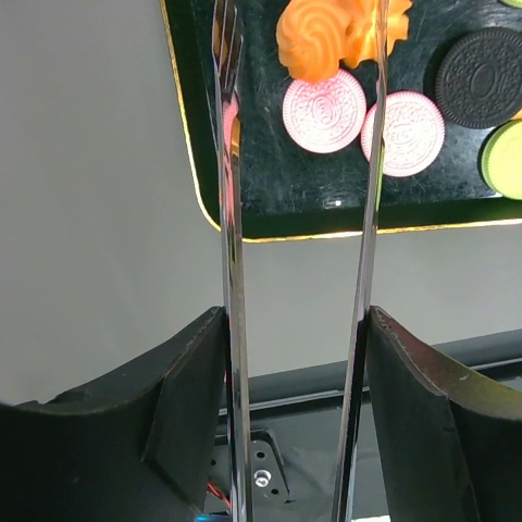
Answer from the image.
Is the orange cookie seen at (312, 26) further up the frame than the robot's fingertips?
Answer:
yes
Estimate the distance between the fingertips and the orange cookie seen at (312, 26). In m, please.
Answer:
0.142 meters
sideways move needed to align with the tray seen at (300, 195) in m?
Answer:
right by 0.003 meters
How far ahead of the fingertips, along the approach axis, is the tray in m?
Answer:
0.115 meters
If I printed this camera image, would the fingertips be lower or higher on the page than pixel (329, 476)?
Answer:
higher
